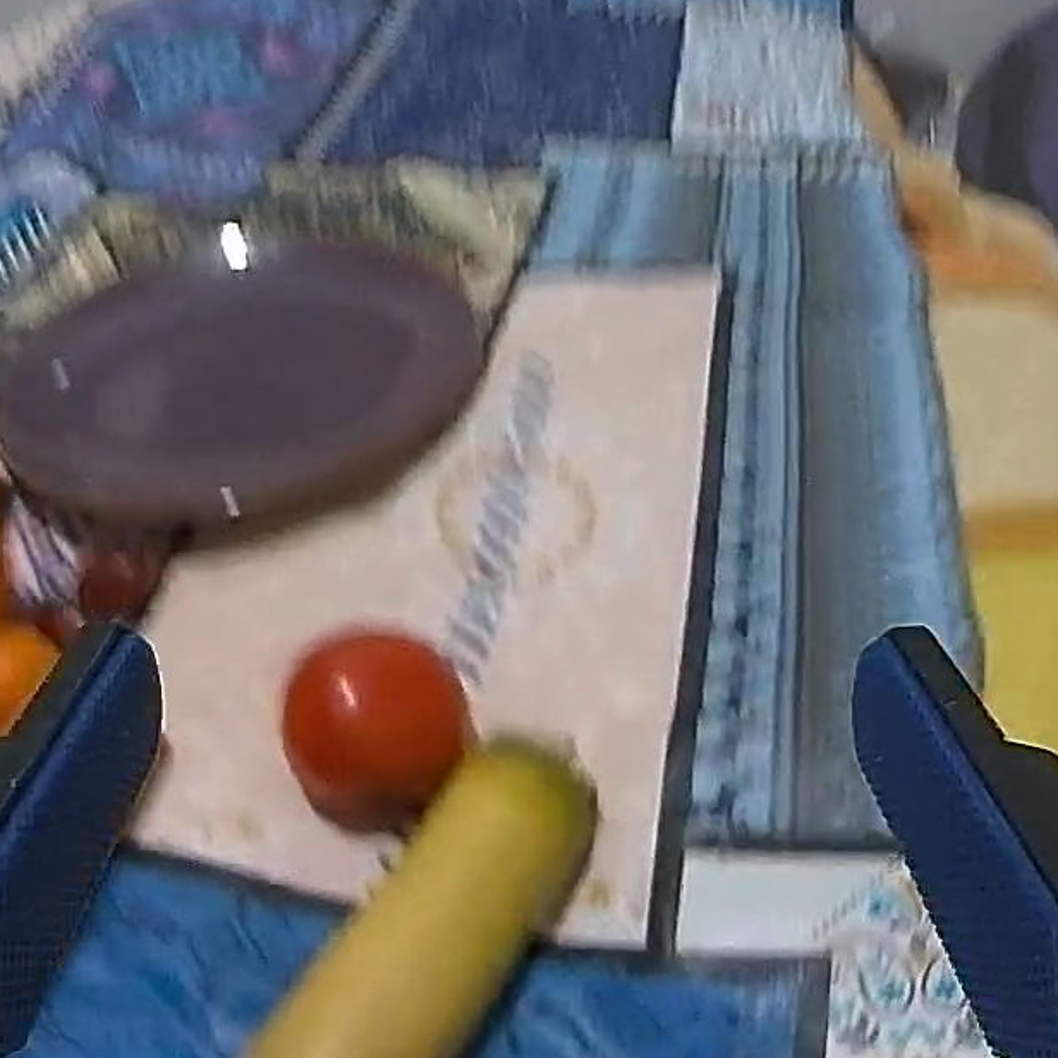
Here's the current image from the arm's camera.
Check this for me: is the tomato near column 373, row 705 wider than 7 cm?
=> nope
Compared to the dark round plate near column 201, row 394, does the tomato near column 373, row 705 lie to the left or the right in this wrist-camera image?
=> right
To head to the dark round plate near column 201, row 394, should the tomato near column 373, row 705 move down or up in the image?
=> up
Moving the dark round plate near column 201, row 394 so it sits at the tomato near column 373, row 705: farther from the camera, or closer to the camera?
=> closer
